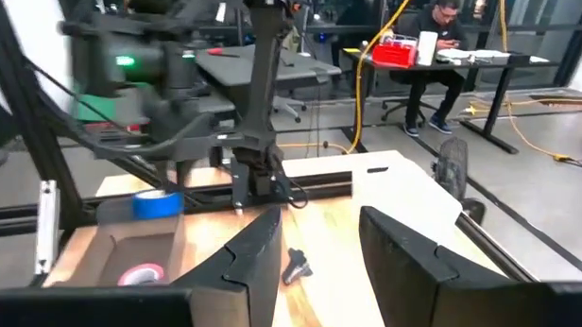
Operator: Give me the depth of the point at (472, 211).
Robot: It's roughly 59.9 cm from the lens.
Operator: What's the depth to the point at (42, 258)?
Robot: Depth: 49.0 cm.
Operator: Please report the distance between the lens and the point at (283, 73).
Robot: Estimated at 107.9 cm.
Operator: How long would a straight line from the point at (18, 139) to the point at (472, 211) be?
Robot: The distance is about 334.0 cm.
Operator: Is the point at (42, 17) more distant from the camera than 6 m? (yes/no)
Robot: No.
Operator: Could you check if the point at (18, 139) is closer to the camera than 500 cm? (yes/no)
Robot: Yes.
